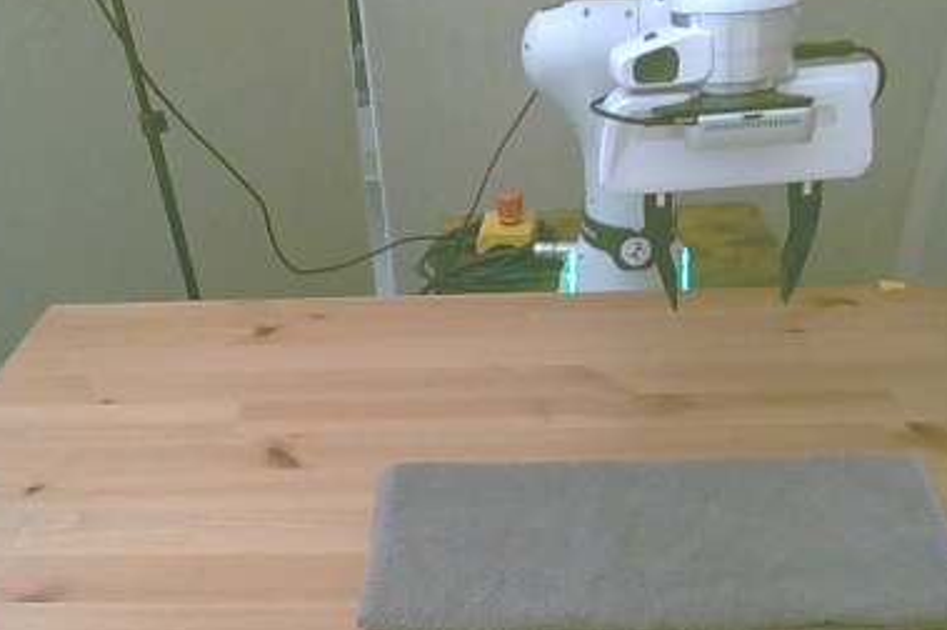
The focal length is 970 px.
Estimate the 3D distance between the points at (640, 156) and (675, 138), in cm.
2.8
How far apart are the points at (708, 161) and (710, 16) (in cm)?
10.5
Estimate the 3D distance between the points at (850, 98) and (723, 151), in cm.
9.3
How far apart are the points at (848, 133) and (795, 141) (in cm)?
3.7
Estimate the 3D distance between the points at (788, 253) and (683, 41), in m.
0.186
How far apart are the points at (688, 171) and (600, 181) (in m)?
0.064
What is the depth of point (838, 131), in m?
0.693
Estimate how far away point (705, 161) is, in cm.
70.6
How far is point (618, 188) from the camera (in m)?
0.718
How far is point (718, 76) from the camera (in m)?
0.657
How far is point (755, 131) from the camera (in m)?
0.697
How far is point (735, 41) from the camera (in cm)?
64.4
